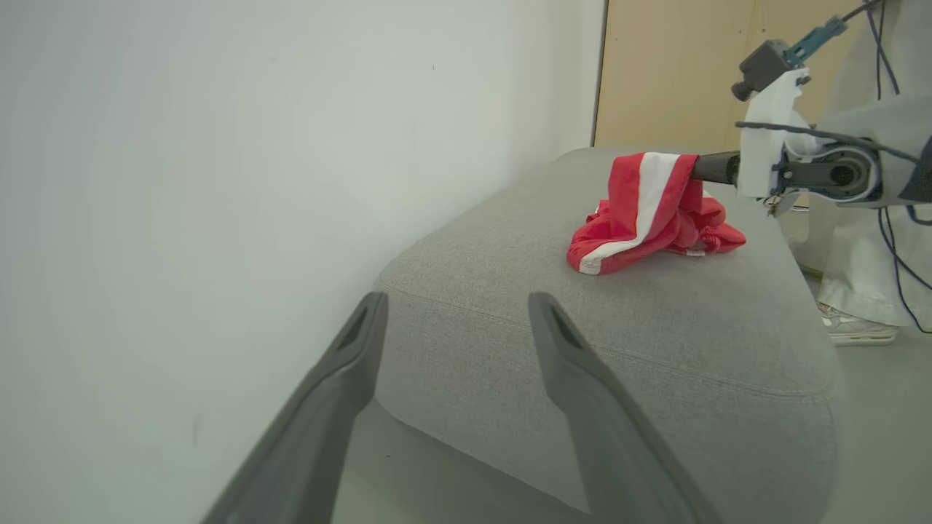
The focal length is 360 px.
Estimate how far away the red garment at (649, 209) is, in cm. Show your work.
True size: about 10.5 cm
Endpoints: (639, 153), (657, 250)
Size in the image = sqrt((657 - 639)^2 + (250 - 153)^2) = 99 px
Depth = focal length * true size / size in the image = 360 * 10.5 / 99 = 38.2 cm
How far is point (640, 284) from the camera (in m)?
0.382
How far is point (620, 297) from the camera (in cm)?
37.3
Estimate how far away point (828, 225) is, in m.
0.768
